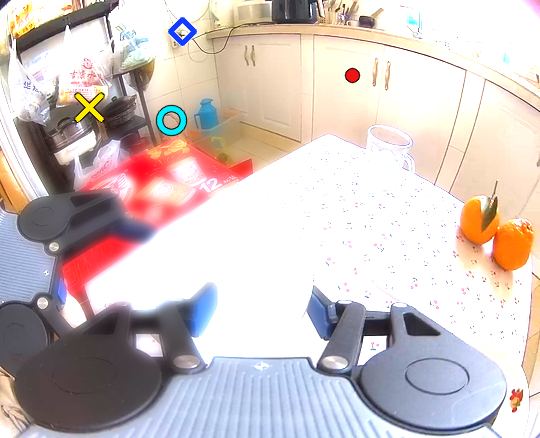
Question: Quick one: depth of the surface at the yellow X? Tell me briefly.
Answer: Around 108.4 centimeters.

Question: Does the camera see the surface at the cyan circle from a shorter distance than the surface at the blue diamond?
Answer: No

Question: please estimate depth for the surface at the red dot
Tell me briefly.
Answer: 97.6 centimeters from the camera.

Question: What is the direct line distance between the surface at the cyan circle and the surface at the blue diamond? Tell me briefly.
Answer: About 64.5 centimeters.

